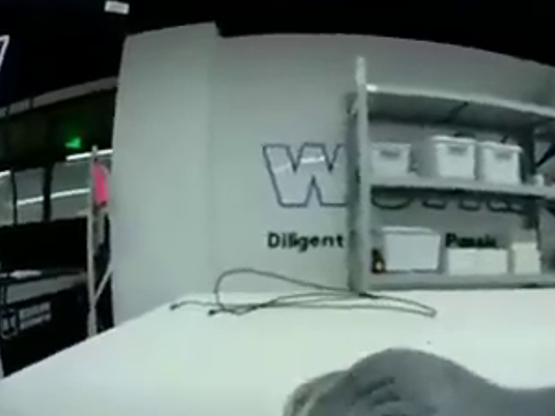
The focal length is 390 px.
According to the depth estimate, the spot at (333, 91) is 2.94 m from the camera.
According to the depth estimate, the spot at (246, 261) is 2.80 m from the camera.
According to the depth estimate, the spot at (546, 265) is 2.54 m from the camera.
